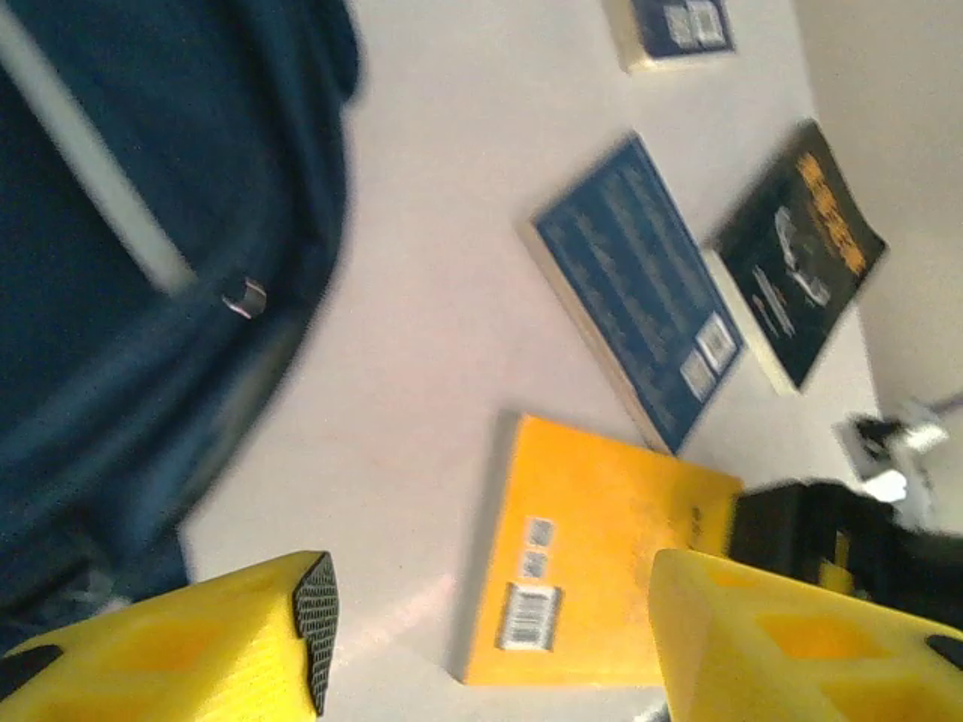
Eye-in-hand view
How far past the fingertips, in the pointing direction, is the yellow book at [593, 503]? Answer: 20.7 cm.
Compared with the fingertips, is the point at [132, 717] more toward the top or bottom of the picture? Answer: Bottom.
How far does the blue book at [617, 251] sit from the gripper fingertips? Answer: 31.4 cm.
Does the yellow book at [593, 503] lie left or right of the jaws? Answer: Right.
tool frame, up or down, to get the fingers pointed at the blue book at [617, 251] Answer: Down.
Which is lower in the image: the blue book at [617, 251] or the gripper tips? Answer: The gripper tips.
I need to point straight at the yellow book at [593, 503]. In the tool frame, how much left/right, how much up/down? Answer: 6.2 cm right, 15.3 cm down.
